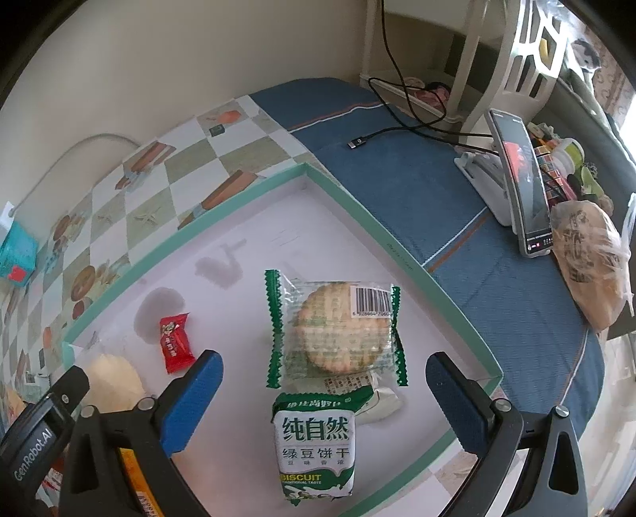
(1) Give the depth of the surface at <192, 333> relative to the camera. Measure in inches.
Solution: 6.4 inches
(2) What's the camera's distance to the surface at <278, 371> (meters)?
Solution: 0.124 meters
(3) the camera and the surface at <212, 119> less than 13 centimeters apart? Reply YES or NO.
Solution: NO
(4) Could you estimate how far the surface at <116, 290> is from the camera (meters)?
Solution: 0.151 meters
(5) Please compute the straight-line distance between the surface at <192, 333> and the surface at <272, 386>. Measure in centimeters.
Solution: 8.3 centimeters
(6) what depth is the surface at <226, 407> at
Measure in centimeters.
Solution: 14.2 centimeters
